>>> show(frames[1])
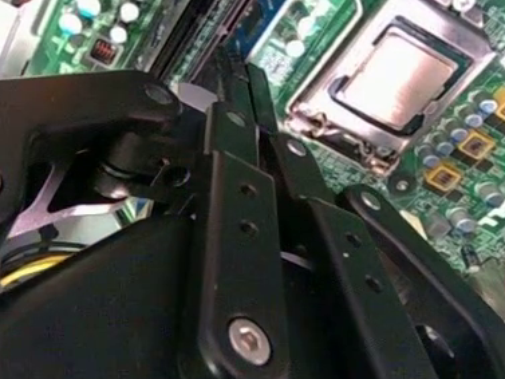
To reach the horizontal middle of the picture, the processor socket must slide left.
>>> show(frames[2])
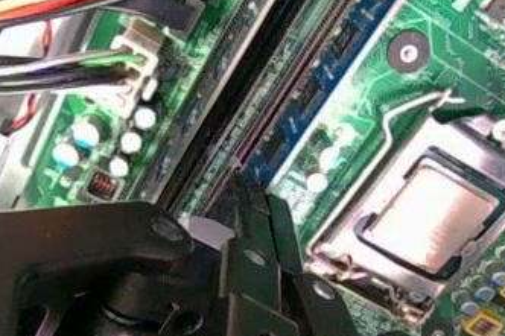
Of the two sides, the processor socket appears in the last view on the right.
